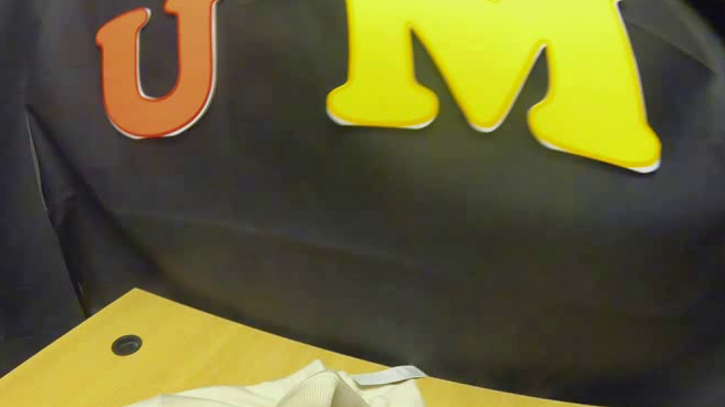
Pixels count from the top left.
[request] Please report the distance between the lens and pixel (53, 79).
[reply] 52.5 centimeters.
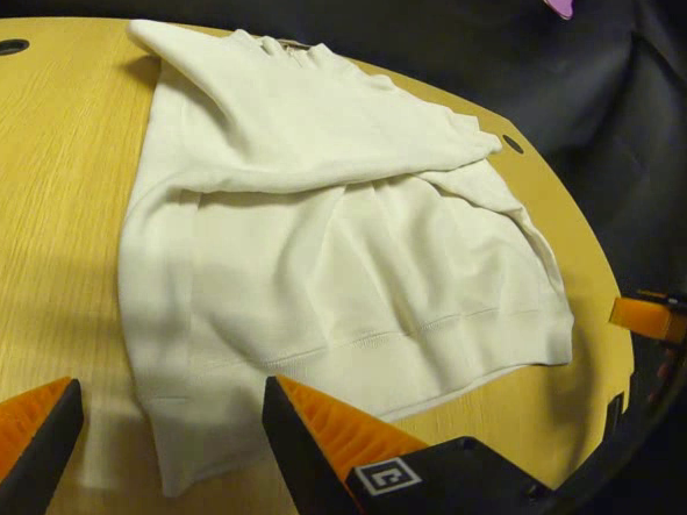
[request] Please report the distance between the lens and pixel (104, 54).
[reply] 27.8 centimeters.
